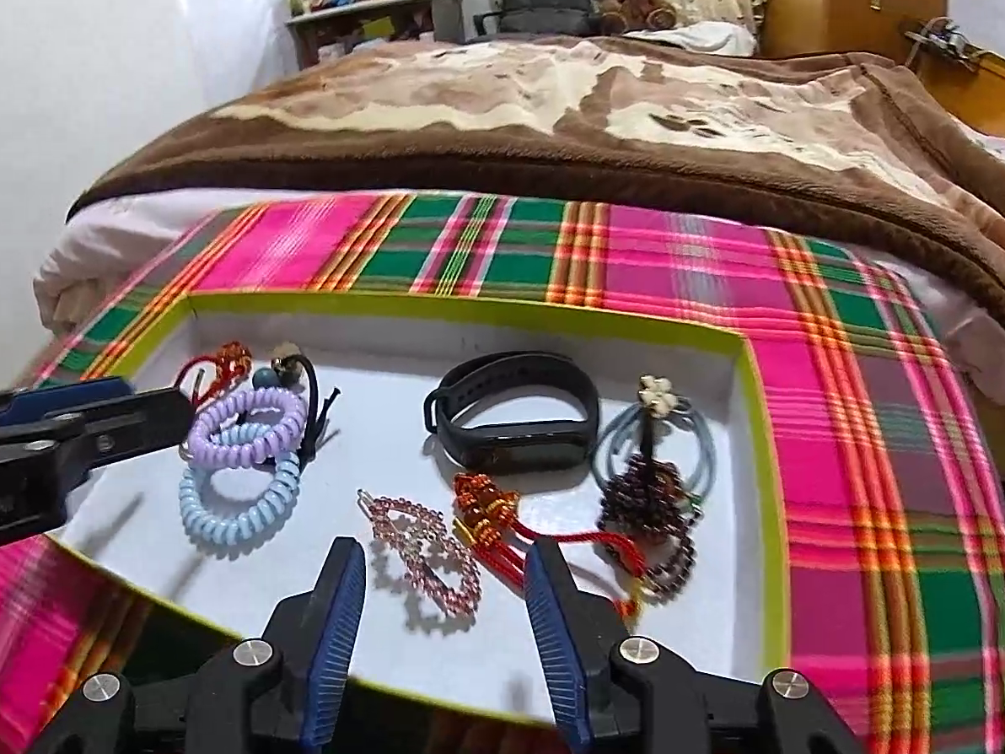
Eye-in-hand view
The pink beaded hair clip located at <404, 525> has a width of 0.7 inches.
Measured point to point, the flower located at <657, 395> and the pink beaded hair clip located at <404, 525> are 4.2 inches apart.
